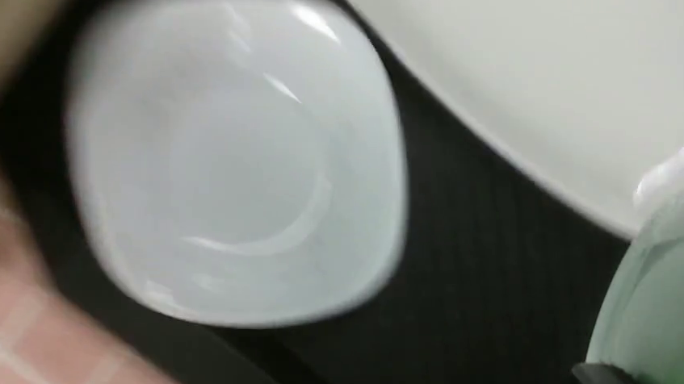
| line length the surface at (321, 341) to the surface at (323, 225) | 5 centimeters. |
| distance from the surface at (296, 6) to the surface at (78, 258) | 14 centimeters. |
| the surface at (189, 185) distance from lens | 31 centimeters. |
